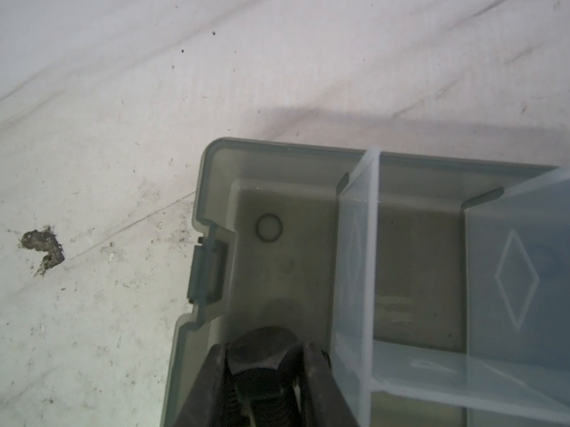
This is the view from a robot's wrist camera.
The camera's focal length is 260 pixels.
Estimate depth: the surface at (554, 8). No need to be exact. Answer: roughly 17 centimeters
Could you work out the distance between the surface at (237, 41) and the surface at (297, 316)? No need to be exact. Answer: roughly 17 centimeters
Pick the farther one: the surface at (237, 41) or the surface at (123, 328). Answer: the surface at (237, 41)
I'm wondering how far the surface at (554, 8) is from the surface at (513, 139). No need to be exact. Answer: roughly 9 centimeters
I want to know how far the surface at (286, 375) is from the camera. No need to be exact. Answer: roughly 8 centimeters
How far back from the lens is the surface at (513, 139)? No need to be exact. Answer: roughly 16 centimeters
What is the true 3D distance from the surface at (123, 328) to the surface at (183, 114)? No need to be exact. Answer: roughly 13 centimeters
